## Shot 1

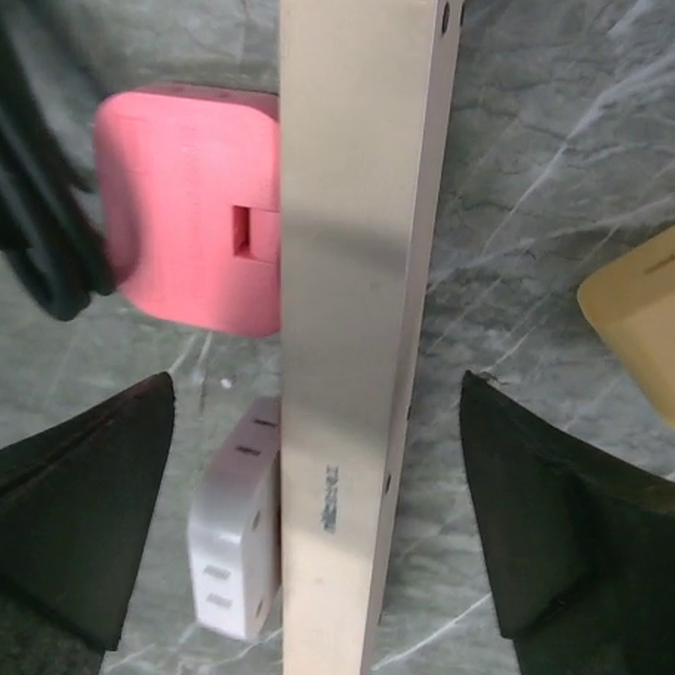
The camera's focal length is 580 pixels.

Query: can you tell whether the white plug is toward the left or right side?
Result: left
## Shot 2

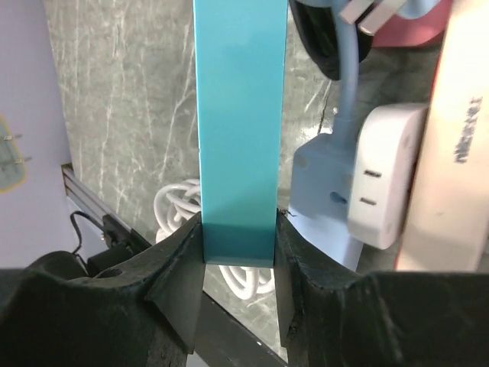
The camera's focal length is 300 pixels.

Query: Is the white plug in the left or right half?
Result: right
